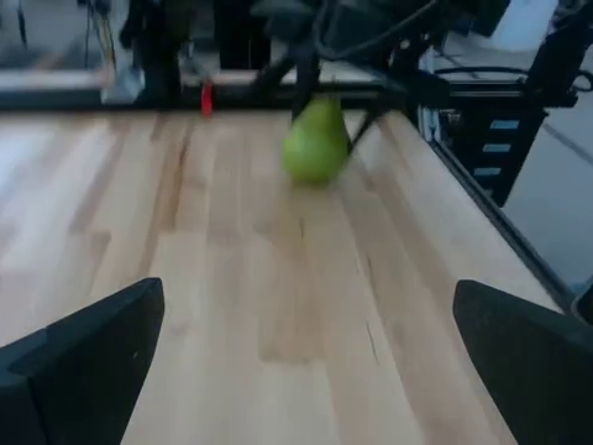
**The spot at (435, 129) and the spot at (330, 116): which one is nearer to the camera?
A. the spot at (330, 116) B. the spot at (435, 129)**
A.

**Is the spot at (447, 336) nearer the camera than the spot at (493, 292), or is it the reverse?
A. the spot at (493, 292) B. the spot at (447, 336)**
A.

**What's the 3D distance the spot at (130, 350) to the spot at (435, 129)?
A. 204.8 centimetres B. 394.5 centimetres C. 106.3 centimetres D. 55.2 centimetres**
D.

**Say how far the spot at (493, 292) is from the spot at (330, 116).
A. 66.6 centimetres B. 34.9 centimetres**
B.

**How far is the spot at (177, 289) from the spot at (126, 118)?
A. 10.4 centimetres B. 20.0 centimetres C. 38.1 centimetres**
C.

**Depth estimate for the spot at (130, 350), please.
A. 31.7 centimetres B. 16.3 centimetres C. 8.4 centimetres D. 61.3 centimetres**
C.

